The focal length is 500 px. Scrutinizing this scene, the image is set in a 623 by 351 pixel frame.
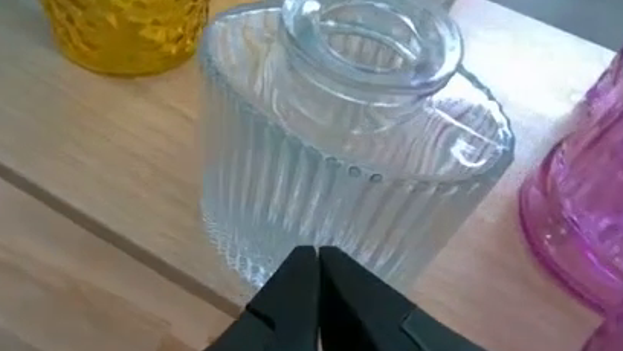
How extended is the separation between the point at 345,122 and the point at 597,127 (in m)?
0.090

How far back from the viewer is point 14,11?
0.190 m

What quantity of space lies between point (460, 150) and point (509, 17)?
6.11 inches

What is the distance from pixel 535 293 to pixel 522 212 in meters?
0.028

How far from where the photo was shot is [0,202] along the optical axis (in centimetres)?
29.6

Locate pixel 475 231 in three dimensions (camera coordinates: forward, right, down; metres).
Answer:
(0.168, 0.054, 0.018)

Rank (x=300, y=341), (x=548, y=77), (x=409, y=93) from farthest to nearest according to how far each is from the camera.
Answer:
(x=548, y=77)
(x=409, y=93)
(x=300, y=341)

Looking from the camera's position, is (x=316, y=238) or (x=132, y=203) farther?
(x=132, y=203)

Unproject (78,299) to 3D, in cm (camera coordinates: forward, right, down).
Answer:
(27.1, -13.3, 7.1)

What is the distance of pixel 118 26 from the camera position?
162mm

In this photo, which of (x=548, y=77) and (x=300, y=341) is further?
(x=548, y=77)

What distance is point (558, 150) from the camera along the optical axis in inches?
6.73

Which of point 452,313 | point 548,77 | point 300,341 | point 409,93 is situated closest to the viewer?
point 300,341

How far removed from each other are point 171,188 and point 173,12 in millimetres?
61

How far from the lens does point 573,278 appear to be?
0.157m

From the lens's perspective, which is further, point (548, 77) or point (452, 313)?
point (548, 77)

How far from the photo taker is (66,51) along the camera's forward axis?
17.6 cm

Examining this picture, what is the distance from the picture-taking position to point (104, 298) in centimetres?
27.5

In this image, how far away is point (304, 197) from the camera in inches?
4.35

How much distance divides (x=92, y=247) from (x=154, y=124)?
0.516 feet

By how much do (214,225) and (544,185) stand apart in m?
0.108

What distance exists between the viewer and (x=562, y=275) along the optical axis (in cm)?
15.9

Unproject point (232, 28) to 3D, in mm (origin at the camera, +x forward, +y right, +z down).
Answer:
(110, -18, -33)
